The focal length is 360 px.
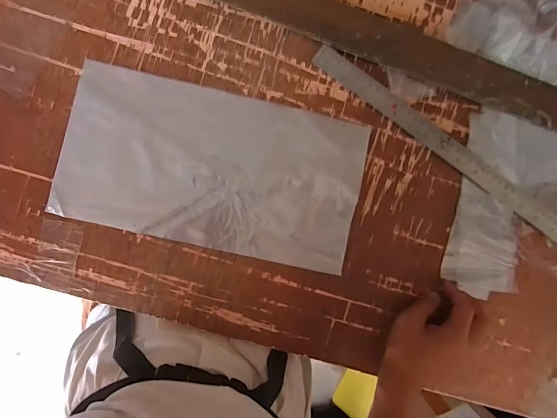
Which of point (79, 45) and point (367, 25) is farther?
point (367, 25)

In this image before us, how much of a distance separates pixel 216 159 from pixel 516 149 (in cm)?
40.5

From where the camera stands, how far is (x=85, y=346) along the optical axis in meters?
0.454

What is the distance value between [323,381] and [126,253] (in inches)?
52.93

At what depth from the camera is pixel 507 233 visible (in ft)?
1.737

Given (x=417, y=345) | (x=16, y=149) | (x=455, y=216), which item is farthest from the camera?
(x=455, y=216)

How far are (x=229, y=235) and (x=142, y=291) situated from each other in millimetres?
127

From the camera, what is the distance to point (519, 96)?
51.7 centimetres

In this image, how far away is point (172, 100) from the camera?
1.350ft

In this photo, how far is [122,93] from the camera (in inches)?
15.72

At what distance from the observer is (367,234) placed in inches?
19.31

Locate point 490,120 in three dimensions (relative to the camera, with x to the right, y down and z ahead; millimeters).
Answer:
(280, -122, 513)

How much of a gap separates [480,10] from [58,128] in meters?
0.573

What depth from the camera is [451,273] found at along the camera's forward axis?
1.702ft

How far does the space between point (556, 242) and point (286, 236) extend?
0.378 meters

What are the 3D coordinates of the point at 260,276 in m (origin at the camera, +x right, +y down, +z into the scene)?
(-0.026, 0.083, 0.461)

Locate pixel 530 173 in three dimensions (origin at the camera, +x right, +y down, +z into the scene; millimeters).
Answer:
(333, -52, 525)

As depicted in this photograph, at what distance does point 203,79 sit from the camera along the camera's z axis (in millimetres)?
430

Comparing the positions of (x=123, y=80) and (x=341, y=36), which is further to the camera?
(x=341, y=36)

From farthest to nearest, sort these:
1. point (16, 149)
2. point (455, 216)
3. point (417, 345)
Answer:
point (455, 216)
point (417, 345)
point (16, 149)

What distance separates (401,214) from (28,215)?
46.9 centimetres

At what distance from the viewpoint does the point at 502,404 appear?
1.821 feet

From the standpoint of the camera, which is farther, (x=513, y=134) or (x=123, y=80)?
(x=513, y=134)
